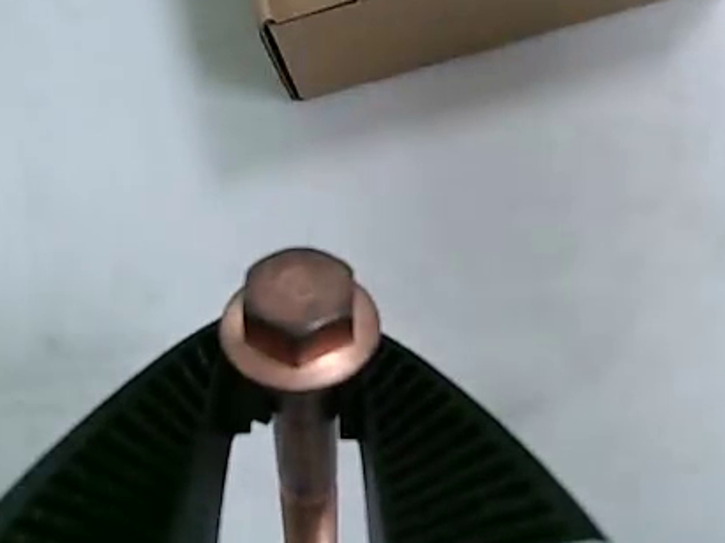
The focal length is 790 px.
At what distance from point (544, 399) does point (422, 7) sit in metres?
0.12

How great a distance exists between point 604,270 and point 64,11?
0.22m

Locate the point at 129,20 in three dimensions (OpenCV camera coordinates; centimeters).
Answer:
(-9.0, -9.7, 30.0)

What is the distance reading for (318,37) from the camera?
0.792 ft

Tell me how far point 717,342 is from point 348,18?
0.479 feet

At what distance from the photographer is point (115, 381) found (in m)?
0.26

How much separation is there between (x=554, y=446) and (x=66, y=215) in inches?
7.14

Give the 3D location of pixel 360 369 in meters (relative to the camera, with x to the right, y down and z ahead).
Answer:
(0.000, 0.014, 0.115)

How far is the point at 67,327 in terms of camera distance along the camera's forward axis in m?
0.27

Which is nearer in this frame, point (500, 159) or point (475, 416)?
point (475, 416)

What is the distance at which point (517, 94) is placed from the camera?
0.888 feet

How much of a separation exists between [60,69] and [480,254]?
6.84 inches

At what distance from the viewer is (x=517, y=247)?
25.7 centimetres

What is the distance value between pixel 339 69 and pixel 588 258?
102 millimetres

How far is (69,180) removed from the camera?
0.28m

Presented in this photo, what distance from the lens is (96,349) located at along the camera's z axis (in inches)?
10.45

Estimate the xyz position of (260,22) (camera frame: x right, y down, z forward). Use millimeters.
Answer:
(-30, -74, 232)

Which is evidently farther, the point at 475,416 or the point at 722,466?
the point at 722,466

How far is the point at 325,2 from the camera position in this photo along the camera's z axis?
0.29 metres

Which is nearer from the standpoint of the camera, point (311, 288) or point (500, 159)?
point (311, 288)

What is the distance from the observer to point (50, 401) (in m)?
0.26

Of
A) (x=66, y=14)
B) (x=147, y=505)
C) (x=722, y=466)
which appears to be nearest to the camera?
(x=147, y=505)

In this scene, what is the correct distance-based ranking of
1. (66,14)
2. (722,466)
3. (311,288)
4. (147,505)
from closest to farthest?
1. (147,505)
2. (311,288)
3. (722,466)
4. (66,14)
